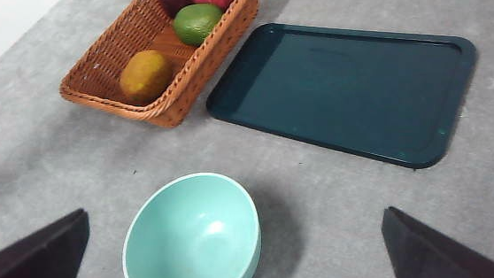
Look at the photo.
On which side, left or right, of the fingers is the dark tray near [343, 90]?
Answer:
From what I can see, right.
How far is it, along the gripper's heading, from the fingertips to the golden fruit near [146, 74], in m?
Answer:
0.380 m along the approach axis.
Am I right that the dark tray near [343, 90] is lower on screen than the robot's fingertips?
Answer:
Nope.
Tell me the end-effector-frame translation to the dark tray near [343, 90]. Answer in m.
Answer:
Shift 0.116 m right, 0.049 m down and 0.310 m forward.
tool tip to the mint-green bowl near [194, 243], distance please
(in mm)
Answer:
270 mm in a straight line.
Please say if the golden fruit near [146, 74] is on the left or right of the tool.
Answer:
Left!
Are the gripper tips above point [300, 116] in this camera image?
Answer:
Nope.
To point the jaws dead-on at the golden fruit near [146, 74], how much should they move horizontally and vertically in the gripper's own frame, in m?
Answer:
In gripper coordinates, pointing the fingers straight at the golden fruit near [146, 74] calls for a shift of 0.111 m left and 0.049 m down.
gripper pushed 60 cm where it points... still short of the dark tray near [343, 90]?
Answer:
nope
